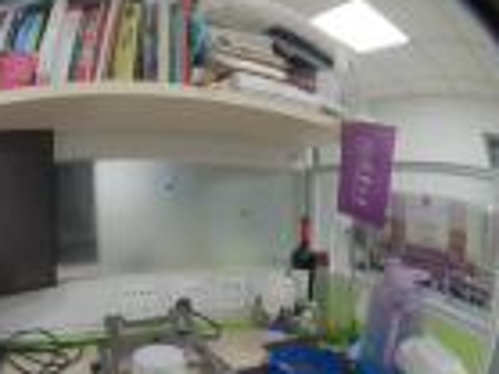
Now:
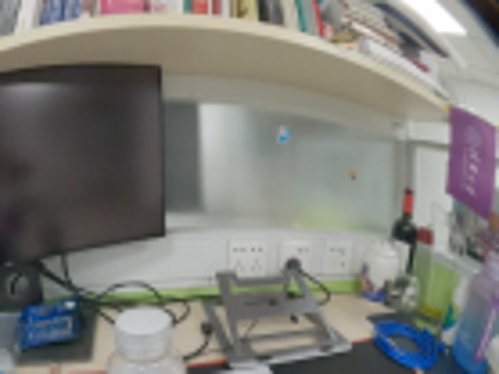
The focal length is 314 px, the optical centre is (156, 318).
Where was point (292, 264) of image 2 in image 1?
[182, 303]
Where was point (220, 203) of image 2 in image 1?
[112, 252]
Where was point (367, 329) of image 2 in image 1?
[260, 356]
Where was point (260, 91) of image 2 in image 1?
[148, 143]
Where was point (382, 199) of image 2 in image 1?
[280, 232]
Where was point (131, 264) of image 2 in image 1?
[31, 312]
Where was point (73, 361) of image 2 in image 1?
out of view
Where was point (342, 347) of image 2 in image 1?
out of view
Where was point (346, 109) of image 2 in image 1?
[238, 149]
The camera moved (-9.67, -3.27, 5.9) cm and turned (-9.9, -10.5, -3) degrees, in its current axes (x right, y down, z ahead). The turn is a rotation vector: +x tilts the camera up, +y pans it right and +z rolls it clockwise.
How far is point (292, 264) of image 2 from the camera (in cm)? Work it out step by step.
In image 1: (182, 303)
Lens distortion: too large to triangulate
Estimated depth ≈ 62.2 cm
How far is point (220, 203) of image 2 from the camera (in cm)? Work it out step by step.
In image 1: (112, 252)
Lens distortion: too large to triangulate
Estimated depth ≈ 59.8 cm
